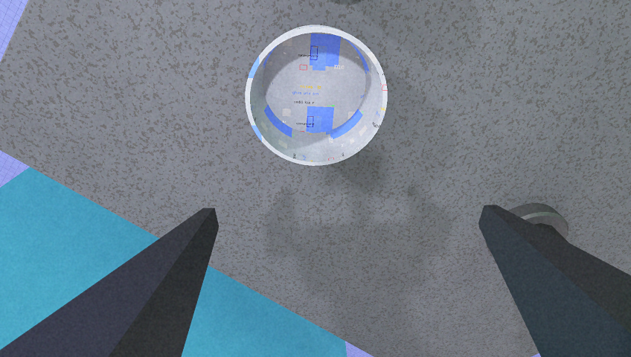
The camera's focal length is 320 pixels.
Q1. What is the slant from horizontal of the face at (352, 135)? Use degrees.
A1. around 85 deg

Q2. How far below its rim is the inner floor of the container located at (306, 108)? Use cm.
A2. around 5.1 centimeters

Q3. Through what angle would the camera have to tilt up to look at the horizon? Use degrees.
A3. around 58 deg

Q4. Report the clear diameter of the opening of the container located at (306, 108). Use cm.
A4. around 10.4 centimeters

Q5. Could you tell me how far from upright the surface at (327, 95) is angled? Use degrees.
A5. around 90 deg

